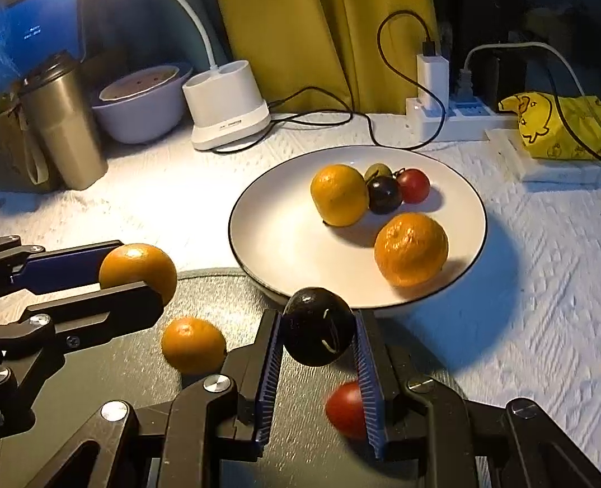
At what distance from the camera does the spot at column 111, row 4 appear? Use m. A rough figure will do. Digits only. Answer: 0.39
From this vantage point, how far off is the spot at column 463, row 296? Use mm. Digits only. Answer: 199
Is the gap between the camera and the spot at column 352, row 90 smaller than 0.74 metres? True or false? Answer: True
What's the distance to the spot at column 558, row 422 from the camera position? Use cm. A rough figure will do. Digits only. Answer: 13
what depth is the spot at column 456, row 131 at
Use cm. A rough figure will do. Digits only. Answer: 33
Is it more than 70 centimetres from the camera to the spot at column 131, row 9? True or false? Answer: False
